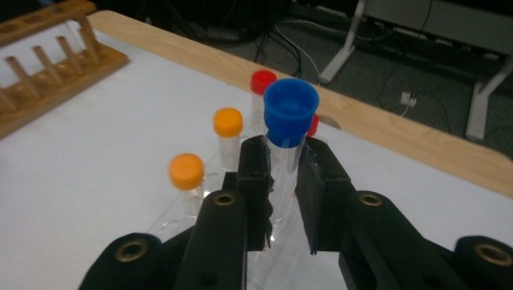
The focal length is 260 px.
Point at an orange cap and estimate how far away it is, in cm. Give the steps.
Position in the image: (185, 164)
Edge pixels: (186, 154), (186, 190)
Size in pixels = 190 - 154 = 36 px
Actual size ≈ 2.2 cm
Depth = focal length × actual size / size in pixels = 260 × 2.2 / 36 = 15.9 cm
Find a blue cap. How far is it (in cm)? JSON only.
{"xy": [290, 96], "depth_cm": 7.4}
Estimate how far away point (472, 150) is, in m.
0.360
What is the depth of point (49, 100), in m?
0.339
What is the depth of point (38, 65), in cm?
40.4
